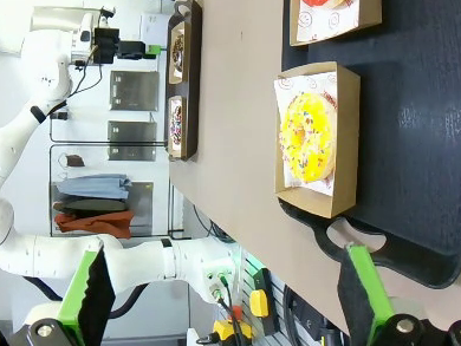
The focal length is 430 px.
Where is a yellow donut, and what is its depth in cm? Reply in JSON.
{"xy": [310, 122], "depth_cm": 41.3}
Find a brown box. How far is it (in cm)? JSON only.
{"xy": [320, 204], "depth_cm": 39.9}
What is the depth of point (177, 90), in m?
1.128
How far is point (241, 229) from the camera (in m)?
0.690
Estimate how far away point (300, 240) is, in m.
0.502
